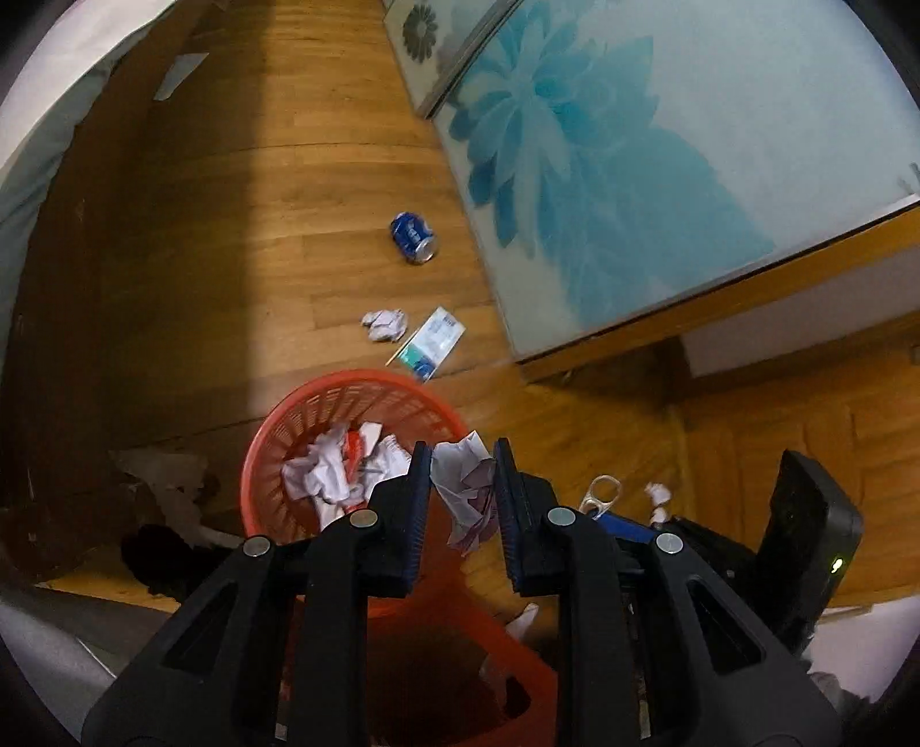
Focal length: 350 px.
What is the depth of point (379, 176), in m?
0.720
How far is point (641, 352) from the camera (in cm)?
104.6
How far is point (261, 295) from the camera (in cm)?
55.5
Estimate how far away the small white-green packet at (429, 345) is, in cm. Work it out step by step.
True size ≈ 8.0 cm
Edges: (414, 332), (444, 358)
Size in the image = √((444 - 414)² + (358 - 332)²) = 40 px
Distance from the camera = focal length · true size / size in the image = 350 · 8.0 / 40 = 70.0 cm
